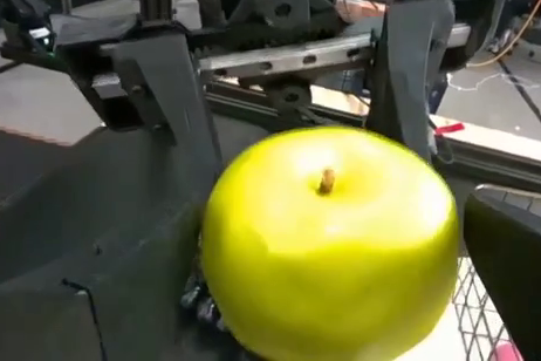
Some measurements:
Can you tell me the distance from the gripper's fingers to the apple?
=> 2.6 cm
